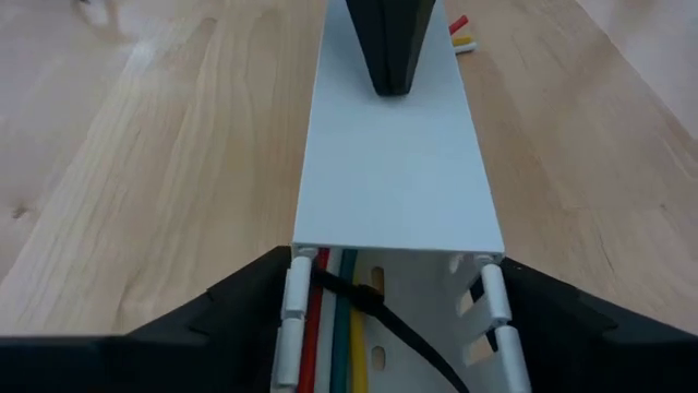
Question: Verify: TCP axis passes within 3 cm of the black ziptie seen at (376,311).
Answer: yes

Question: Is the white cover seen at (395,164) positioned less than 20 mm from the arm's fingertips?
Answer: no

